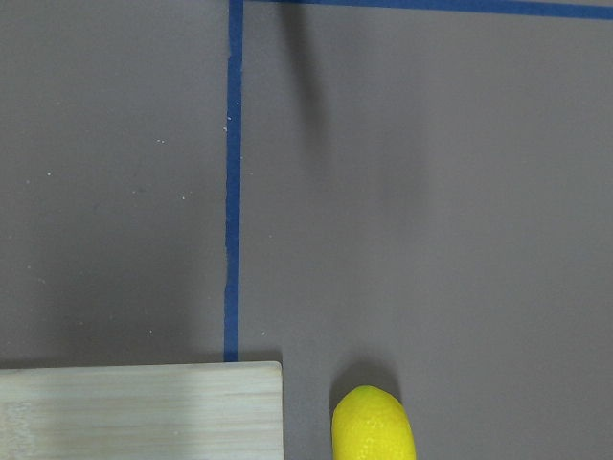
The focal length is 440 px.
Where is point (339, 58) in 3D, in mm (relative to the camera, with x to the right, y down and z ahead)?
(23, -120, 314)

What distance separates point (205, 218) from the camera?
0.31m

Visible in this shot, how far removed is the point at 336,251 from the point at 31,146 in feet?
0.73

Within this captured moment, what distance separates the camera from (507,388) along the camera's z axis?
1.061ft

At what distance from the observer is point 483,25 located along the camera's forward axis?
0.32 metres

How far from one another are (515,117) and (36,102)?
33.7 centimetres

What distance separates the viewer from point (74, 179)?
0.995 ft

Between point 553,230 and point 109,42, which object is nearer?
point 109,42

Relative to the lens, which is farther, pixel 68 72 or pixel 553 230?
pixel 553 230

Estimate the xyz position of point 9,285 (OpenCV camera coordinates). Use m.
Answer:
(-0.204, 0.039, 0.301)

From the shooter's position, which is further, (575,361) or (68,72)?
(575,361)

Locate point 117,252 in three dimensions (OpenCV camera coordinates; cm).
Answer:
(-13.1, 1.7, 30.6)

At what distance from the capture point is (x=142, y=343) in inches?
12.07

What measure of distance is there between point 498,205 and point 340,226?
0.12 metres

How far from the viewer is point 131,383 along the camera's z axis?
0.29 metres

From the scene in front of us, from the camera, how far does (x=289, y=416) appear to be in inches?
12.31

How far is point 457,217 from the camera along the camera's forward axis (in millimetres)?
321

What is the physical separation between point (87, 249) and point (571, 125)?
35.8 cm

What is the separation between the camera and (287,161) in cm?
31.2

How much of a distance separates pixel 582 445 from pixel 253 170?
1.036 ft

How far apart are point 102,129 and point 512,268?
0.31 m
